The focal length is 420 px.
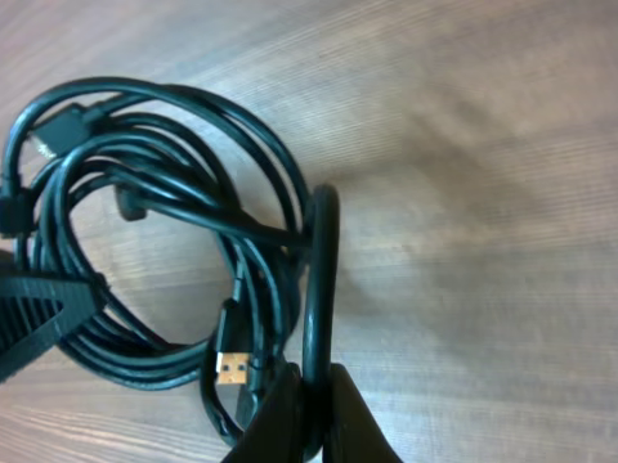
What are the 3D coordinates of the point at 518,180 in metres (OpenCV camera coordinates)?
(0.107, -0.026, 0.211)

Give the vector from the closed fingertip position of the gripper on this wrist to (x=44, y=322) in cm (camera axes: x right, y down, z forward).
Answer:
(-12.1, 0.6, 9.4)

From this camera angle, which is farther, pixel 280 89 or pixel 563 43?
pixel 280 89

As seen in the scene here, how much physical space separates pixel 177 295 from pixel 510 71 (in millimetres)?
276

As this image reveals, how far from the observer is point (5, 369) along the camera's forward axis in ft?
0.613

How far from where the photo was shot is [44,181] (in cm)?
18.6

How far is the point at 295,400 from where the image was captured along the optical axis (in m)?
0.074

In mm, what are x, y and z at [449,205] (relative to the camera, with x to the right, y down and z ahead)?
(78, -14, 228)

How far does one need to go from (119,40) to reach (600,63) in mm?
340

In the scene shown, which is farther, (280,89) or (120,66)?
(120,66)

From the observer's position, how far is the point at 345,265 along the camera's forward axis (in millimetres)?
261

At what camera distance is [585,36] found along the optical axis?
0.631 ft

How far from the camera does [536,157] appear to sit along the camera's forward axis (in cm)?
20.6

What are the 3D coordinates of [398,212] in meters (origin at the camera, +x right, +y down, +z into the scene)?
(0.052, -0.011, 0.243)

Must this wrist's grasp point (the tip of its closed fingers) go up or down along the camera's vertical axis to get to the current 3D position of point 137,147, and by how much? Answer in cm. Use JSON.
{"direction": "up", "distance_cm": 6.8}

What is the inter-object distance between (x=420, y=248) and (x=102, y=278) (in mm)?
166

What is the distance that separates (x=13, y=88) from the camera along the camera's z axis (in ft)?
1.391

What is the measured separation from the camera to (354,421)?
6.6 cm

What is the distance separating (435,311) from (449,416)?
0.061m

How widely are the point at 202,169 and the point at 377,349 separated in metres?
0.155

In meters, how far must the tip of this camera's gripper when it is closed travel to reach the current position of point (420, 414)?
0.180

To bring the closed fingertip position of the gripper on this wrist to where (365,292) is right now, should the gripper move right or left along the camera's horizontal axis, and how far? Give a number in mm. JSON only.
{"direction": "right", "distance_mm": 33}

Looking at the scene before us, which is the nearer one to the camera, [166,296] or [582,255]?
[582,255]

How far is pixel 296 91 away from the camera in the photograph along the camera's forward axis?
10.57 inches

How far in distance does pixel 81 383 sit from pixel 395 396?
1.045 ft

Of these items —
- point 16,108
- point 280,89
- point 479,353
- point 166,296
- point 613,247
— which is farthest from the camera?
point 16,108

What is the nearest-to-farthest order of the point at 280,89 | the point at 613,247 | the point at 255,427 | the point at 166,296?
the point at 255,427 < the point at 613,247 < the point at 280,89 < the point at 166,296
